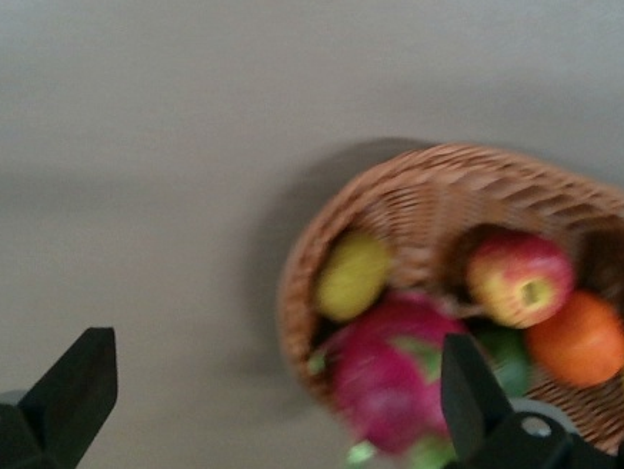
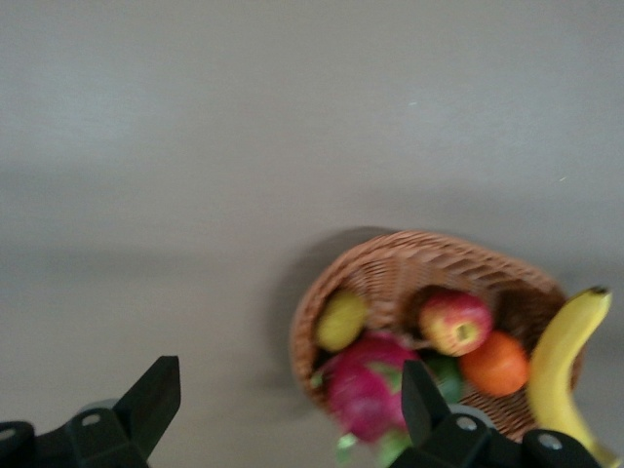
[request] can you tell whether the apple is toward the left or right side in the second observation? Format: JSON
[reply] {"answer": "right"}
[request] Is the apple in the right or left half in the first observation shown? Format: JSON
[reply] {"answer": "right"}
